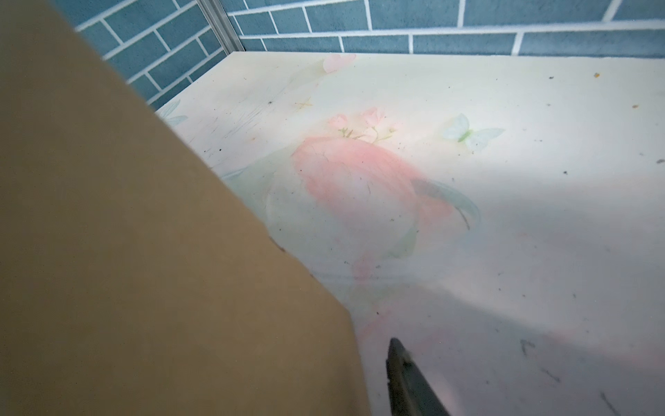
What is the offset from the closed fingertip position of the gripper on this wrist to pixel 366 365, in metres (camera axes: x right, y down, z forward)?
(0.016, 0.024, 0.030)

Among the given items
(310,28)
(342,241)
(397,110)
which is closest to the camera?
(342,241)

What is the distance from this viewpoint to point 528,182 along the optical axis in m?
0.158

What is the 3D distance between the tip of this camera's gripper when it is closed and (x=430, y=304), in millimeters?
66

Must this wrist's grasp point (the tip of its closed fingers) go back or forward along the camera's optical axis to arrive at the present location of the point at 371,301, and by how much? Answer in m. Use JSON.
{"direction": "forward", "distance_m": 0.048}

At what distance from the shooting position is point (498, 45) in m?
0.268

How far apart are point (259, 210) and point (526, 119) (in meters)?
0.235

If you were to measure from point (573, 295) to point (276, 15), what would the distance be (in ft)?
1.772

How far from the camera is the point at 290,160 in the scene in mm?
244

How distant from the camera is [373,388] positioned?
119 mm

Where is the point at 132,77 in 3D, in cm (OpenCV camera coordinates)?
(-38.8, -24.5, 44.5)

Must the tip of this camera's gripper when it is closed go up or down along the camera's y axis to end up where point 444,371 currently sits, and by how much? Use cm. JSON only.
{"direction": "down", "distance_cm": 2.1}

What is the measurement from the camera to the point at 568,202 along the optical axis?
0.472 feet

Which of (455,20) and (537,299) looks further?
(455,20)

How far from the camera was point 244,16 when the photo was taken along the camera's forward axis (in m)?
0.481

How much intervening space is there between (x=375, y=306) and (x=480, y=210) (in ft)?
0.303

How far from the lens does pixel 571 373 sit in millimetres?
103

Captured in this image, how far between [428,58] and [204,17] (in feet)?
1.650

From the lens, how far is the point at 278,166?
0.244 meters

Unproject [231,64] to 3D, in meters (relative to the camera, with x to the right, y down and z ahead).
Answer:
(-0.211, -0.284, 0.470)

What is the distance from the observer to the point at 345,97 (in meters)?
0.283

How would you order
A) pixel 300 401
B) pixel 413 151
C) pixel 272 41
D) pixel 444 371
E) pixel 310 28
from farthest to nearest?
1. pixel 272 41
2. pixel 310 28
3. pixel 413 151
4. pixel 444 371
5. pixel 300 401

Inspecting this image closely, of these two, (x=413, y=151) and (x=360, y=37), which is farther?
(x=360, y=37)

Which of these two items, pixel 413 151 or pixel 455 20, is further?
pixel 455 20

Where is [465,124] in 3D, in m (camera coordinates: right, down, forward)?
(0.113, -0.074, 0.204)

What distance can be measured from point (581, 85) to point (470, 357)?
227 mm

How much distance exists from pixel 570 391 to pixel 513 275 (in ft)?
0.163
